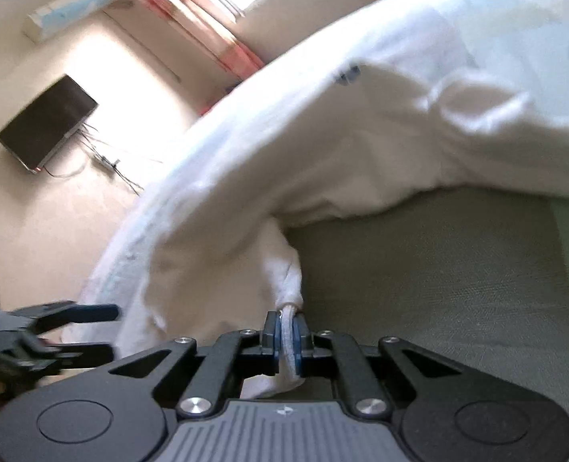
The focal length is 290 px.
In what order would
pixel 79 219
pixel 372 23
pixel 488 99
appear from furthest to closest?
1. pixel 79 219
2. pixel 372 23
3. pixel 488 99

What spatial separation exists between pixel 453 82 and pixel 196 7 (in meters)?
2.664

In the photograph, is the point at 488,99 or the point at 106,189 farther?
the point at 106,189

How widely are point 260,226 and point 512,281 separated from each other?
0.191 metres

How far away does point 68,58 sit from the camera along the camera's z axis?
5.004ft

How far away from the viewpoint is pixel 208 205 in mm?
232

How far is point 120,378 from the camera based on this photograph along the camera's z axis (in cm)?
5.7

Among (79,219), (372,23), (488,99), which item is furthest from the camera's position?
(79,219)

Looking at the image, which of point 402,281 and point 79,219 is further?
point 79,219

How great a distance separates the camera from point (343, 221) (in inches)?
9.50

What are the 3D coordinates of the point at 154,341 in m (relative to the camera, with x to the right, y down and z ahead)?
(-0.164, 0.136, 0.327)

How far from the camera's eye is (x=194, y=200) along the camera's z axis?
23.2cm

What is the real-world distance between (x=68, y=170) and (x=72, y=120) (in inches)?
13.24

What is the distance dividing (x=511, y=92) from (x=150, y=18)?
2.878 meters

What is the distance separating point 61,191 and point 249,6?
2060 millimetres

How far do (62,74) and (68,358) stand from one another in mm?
2374

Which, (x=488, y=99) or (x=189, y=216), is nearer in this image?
(x=488, y=99)

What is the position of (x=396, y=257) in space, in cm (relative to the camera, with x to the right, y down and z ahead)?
(7.3, 1.7, 18.4)

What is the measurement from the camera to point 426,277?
16.0 cm

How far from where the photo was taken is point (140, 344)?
347mm

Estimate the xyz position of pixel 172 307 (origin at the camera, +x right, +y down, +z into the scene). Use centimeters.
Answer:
(-9.1, 6.1, 22.3)

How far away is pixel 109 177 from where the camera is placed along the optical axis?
1.761 meters

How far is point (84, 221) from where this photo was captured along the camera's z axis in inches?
62.17
